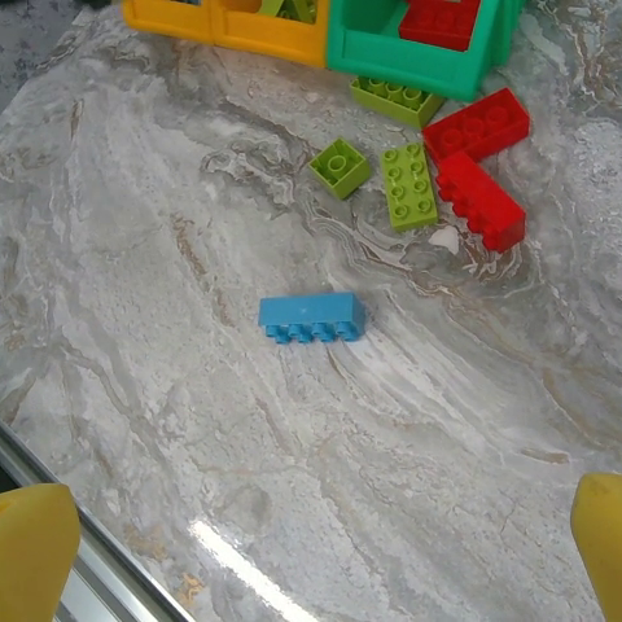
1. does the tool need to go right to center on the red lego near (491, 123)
yep
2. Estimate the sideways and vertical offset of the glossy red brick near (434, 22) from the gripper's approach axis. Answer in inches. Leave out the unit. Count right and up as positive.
+3.4, +4.2
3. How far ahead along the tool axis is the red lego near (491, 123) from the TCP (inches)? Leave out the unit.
11.3
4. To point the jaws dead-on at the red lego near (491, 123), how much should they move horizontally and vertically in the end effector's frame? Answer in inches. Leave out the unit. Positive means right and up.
+4.5, +1.7
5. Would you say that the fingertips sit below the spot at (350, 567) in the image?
nope
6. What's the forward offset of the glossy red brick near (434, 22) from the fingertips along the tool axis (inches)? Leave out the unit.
14.3
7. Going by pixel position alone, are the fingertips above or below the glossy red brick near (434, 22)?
below
